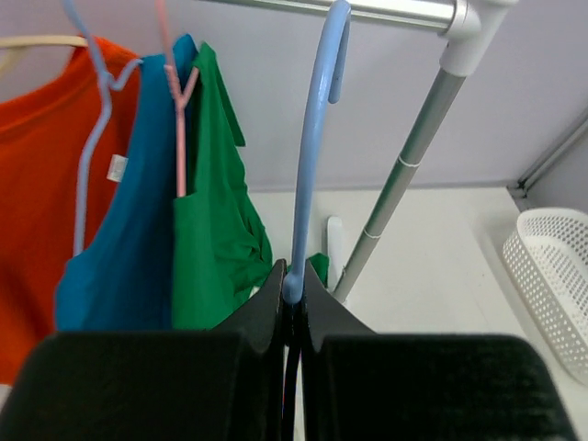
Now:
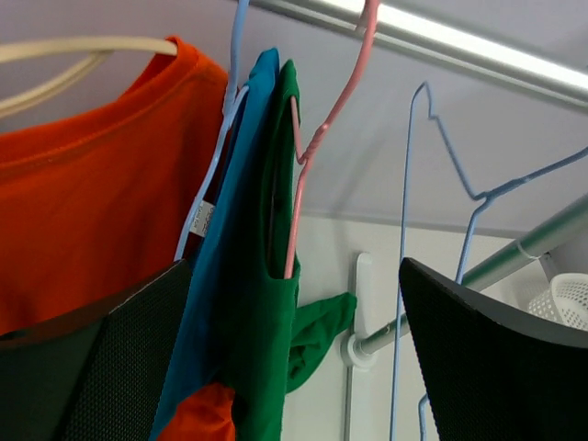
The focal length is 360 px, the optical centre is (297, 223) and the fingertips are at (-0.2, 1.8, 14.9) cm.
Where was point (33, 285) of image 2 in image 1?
[10, 251]
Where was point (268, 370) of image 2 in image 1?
[176, 269]
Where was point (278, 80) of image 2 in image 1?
[191, 58]
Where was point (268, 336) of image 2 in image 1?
[173, 244]
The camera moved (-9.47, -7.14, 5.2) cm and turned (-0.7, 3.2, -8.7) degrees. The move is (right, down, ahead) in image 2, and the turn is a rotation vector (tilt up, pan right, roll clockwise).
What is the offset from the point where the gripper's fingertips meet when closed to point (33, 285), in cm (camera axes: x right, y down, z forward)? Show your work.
Same point in image 1: (10, 251)
Lens distortion: small
Without the rotation = (10, 251) rotated by (0.7, -3.2, 8.7) degrees = (-25, 200)
Parallax in y = 200 - 285 = -85 px
Pixels from centre = 200 - 223 = -23 px
Depth = (focal length * move down - pixels from centre * move ahead) / parallax = (360 * (-7.14) - (-23) * 5.2) / (-85) = (-2570.4 - (-119.6)) / (-85) = -2450.8 / (-85) = 28.8 cm
Right of the camera ≈ -21.4 cm
Down from the camera ≈ 5.0 cm
Offset = (right, down, depth) - fingertips = (-21.4, 5.0, 28.8) - (-0.2, 1.8, 14.9) = (-21.2, 3.2, 13.9) cm
Is that point where the fingertips would close? no
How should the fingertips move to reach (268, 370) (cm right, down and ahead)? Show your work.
Same point in image 1: (176, 269)
Lens distortion: small
Without the rotation = (176, 269) rotated by (0.7, -3.2, 8.7) degrees = (148, 245)
Parallax in y = 245 - 370 = -125 px
Pixels from centre = 245 - 223 = 22 px
Depth = (focal length * move down - pixels from centre * move ahead) / parallax = (360 * (-7.14) - 22 * 5.2) / (-125) = (-2570.4 - 114.4) / (-125) = -2684.8 / (-125) = 21.5 cm
Right of the camera = (x - centre x) * depth / focal length = (268 - 297) * 21.5 / 360 = -1.7 cm
Down from the camera = (y - centre y) * depth / focal length = (370 - 223) * 21.5 / 360 = 8.8 cm
Offset = (right, down, depth) - fingertips = (-1.7, 8.8, 21.5) - (-0.2, 1.8, 14.9) = (-1.5, 7.0, 6.6) cm
Is that point where the fingertips would close? no
